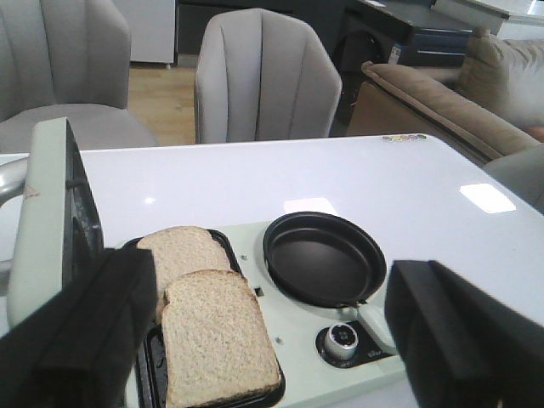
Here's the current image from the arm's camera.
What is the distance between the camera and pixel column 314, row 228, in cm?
About 61.5 cm.
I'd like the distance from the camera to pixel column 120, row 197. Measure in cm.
That's 69.4 cm.
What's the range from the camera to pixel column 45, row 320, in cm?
Roughly 7.7 cm from the viewpoint.
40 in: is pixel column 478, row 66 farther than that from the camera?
Yep.
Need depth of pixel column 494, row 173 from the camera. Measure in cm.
The camera is 99.3 cm from pixel column 494, row 173.
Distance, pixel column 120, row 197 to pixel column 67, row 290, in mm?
My estimate is 643 mm.
